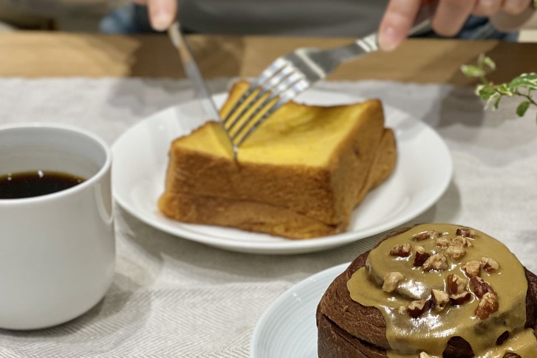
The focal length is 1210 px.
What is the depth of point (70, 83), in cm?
83.6
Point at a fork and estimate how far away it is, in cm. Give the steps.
Pixel: (293, 82)
Edge pixels: (222, 122), (427, 18)
Span in pixels = √((427 - 222)² + (122 - 18)²) = 230 px
True span ≈ 13.8 cm
Distance = focal length · true span / span in pixels = 1210 · 13.8 / 230 = 72.6 cm
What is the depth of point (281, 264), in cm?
64.5
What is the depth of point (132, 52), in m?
0.881
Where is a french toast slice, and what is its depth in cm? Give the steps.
Pixel: (282, 171)
Edge pixels: (162, 194), (394, 148)
Span in pixels = √((394 - 162)² + (194 - 148)²) = 237 px
True span ≈ 13.2 cm
Distance = focal length · true span / span in pixels = 1210 · 13.2 / 237 = 67.4 cm
